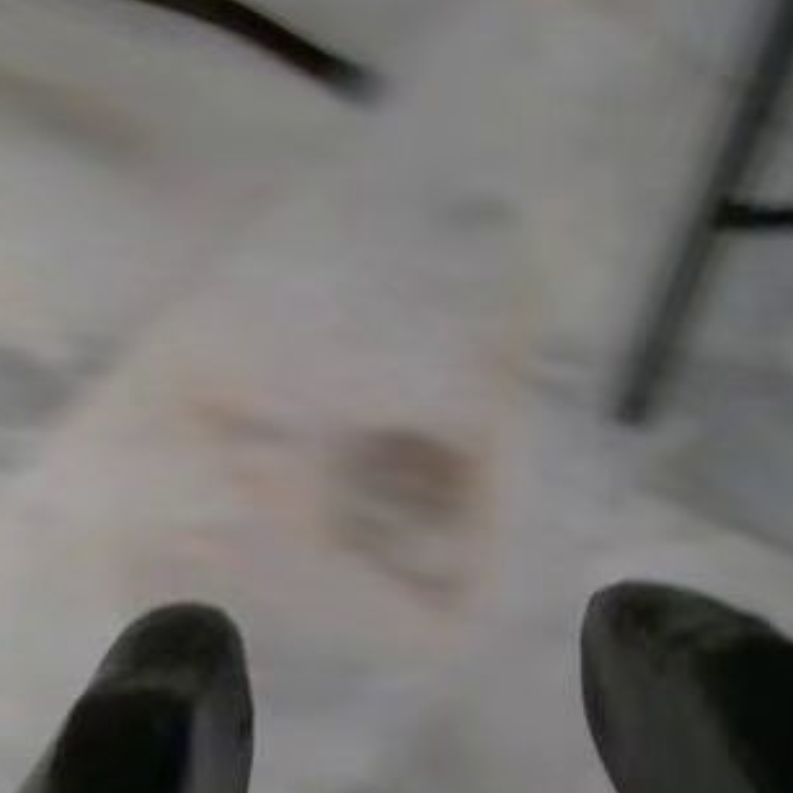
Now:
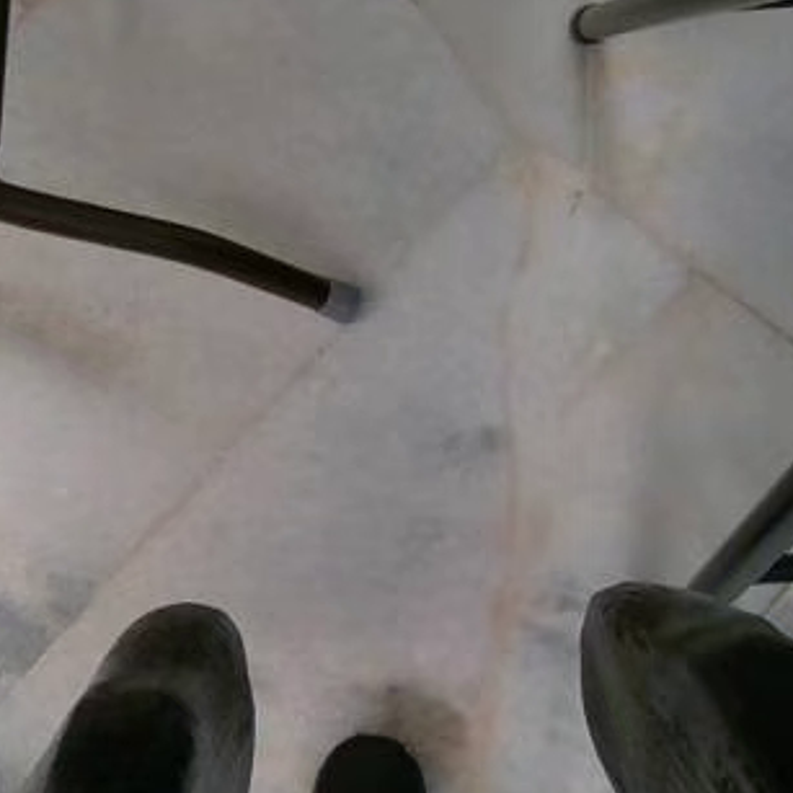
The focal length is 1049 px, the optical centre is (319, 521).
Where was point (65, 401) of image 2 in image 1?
[100, 178]
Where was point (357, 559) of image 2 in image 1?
[369, 311]
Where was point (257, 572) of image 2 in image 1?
[275, 322]
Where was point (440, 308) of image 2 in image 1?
[442, 100]
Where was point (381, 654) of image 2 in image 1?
[391, 394]
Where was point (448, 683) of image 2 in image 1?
[453, 419]
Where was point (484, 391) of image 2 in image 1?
[483, 168]
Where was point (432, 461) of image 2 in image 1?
[437, 227]
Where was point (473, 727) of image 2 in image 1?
[478, 458]
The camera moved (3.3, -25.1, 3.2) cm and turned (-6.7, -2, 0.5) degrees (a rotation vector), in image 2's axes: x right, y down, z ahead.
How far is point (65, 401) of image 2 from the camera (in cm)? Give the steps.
Match in image 1: (100, 178)
Lens distortion: small
With the camera's turn undone = (100, 178) rotated by (6.7, 2, -0.5) degrees = (125, 41)
Disparity in y = 41 - 401 = -360 px
Pixels from centre = 41 - 521 = -480 px
Depth = (focal length * move down - pixels from centre * move ahead) / disparity = (1049 * (-25.1) - (-480) * 3.2) / (-360) = (-26329.9 - (-1536)) / (-360) = -24793.9 / (-360) = 68.9 cm
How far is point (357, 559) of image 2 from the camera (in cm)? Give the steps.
Match in image 1: (369, 311)
Lens distortion: small
With the camera's turn undone = (369, 311) rotated by (6.7, 2, -0.5) degrees = (406, 178)
Disparity in y = 178 - 559 = -381 px
Pixels from centre = 178 - 521 = -343 px
Depth = (focal length * move down - pixels from centre * move ahead) / disparity = (1049 * (-25.1) - (-343) * 3.2) / (-381) = (-26329.9 - (-1097.6)) / (-381) = -25232.3 / (-381) = 66.2 cm
